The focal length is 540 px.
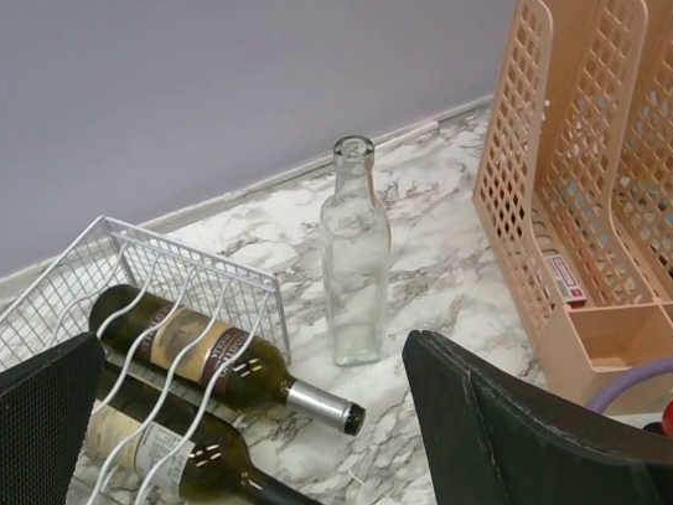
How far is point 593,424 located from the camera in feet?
0.286

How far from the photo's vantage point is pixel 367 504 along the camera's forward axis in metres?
0.469

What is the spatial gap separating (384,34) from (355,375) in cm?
45.4

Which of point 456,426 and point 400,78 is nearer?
point 456,426

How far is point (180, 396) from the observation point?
0.492 m

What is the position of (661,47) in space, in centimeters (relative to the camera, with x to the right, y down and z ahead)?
(33.1, -20.9, 59.4)

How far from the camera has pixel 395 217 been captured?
2.352 feet

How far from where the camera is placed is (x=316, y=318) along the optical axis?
0.608m

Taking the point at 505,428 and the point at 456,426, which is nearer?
the point at 505,428

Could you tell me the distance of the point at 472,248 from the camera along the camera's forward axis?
2.220ft

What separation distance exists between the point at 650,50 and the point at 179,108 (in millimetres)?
518

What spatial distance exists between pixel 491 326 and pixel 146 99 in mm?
467

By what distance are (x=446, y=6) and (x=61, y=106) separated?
0.517m

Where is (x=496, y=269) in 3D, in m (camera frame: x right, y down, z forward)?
(0.186, 0.021, 0.653)

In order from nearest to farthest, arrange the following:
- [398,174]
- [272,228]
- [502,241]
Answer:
[502,241]
[272,228]
[398,174]

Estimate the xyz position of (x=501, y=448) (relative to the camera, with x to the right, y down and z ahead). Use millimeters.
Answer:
(28, 34, 93)

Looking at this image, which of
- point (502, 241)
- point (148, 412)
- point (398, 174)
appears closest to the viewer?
point (148, 412)

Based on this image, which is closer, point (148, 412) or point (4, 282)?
point (148, 412)

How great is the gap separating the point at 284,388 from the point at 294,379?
14 mm

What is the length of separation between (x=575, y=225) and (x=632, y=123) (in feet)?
0.439

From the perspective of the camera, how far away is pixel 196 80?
63.3 cm

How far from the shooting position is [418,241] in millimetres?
687

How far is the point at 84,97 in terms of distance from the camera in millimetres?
576
